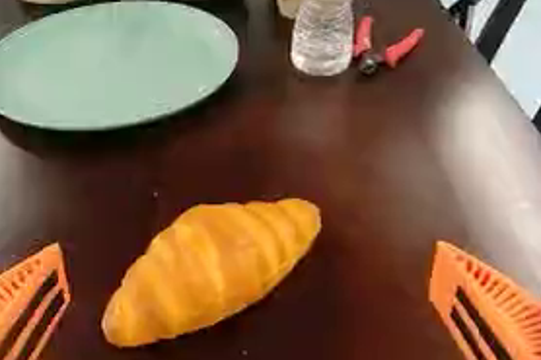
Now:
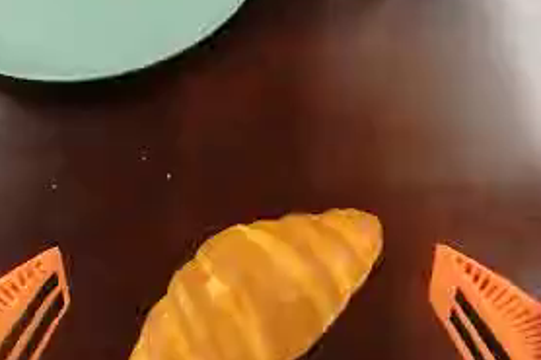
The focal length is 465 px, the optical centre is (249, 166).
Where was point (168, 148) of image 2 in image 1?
[157, 178]
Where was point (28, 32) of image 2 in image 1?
[57, 106]
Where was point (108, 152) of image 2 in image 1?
[109, 180]
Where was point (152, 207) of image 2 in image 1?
[141, 215]
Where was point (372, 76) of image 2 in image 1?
[319, 134]
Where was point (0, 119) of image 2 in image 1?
[27, 160]
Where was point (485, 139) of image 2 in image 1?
[408, 171]
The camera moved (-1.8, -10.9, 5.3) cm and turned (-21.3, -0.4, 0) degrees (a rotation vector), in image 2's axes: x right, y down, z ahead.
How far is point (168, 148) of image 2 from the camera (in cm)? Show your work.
Same point in image 1: (157, 178)
Lens distortion: small
With the camera's turn undone = (157, 178) rotated by (21.3, 0.4, 0) degrees = (155, -1)
Disparity in y = -1 - 148 = -149 px
Pixels from centre = -1 - 166 = -167 px
Depth = (focal length * move down - pixels from centre * move ahead) / disparity = (465 * (-10.9) - (-167) * 5.3) / (-149) = (-5068.5 - (-885.1)) / (-149) = -4183.4 / (-149) = 28.1 cm
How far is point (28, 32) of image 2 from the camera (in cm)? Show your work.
Same point in image 1: (57, 106)
Lens distortion: small
With the camera's turn undone = (57, 106) rotated by (21.3, 0.4, 0) degrees = (36, -88)
Disparity in y = -88 - 32 = -120 px
Pixels from centre = -88 - 166 = -254 px
Depth = (focal length * move down - pixels from centre * move ahead) / disparity = (465 * (-10.9) - (-254) * 5.3) / (-120) = (-5068.5 - (-1346.2)) / (-120) = -3722.3 / (-120) = 31.0 cm
